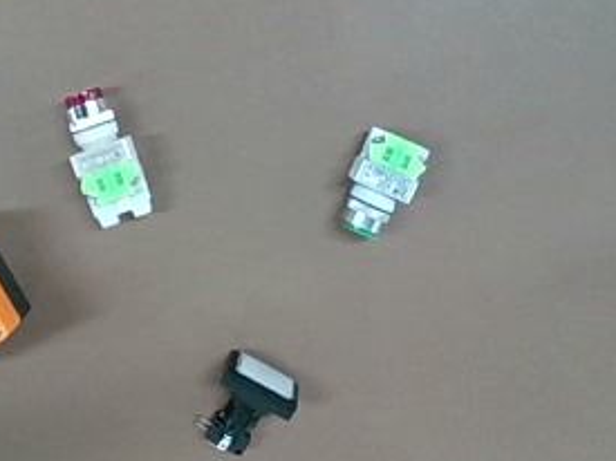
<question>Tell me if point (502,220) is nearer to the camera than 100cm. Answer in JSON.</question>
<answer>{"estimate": true}</answer>
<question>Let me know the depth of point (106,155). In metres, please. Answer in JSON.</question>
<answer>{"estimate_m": 0.513}</answer>
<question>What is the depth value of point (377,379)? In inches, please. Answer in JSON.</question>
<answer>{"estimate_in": 22.8}</answer>
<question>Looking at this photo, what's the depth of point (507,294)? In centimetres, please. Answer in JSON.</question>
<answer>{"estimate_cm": 57.6}</answer>
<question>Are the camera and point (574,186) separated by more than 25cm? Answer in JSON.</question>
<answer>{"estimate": true}</answer>
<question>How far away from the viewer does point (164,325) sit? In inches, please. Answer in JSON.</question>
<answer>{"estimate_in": 22.0}</answer>
